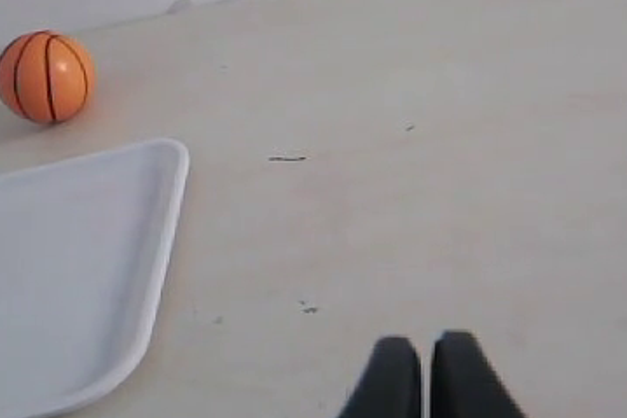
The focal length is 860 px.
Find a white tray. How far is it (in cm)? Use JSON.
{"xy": [16, 282], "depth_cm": 44.6}
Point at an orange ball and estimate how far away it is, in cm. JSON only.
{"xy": [44, 72], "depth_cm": 53.6}
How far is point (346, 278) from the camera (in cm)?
39.4
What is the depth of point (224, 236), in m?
0.438
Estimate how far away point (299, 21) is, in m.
0.624
